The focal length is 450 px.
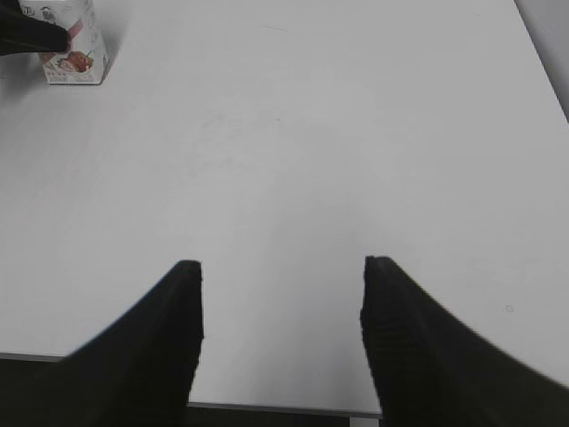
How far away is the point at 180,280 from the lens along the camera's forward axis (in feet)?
0.339

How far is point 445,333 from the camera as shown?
0.271 feet

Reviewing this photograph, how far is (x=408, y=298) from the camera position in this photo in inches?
3.73

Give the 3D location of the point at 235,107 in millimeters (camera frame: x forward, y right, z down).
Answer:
(468, -50, -110)

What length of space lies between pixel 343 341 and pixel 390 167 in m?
0.176

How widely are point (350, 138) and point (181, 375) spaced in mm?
379

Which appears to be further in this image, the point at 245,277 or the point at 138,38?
the point at 138,38

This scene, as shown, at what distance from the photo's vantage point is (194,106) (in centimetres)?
46.6

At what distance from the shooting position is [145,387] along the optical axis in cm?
7.7

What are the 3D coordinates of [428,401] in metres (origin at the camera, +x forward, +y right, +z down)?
(0.077, 0.024, 0.031)

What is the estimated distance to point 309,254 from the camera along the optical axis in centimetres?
37.9

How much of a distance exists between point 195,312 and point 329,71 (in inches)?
17.42

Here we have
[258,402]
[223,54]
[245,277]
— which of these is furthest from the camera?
[223,54]

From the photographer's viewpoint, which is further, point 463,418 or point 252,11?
point 252,11

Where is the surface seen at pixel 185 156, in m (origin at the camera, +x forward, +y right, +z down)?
(0.429, -0.093, -0.053)

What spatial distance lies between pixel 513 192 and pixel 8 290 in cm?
43.3

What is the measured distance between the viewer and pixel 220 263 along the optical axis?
1.215 ft

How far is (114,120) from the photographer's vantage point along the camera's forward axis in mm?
449

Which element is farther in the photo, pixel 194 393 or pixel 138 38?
pixel 138 38

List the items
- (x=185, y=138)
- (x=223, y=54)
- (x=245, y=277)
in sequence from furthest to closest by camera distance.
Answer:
(x=223, y=54) → (x=185, y=138) → (x=245, y=277)

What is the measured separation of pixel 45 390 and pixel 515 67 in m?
0.583

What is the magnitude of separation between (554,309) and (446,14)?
39.5 centimetres

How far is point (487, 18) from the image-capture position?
0.579m
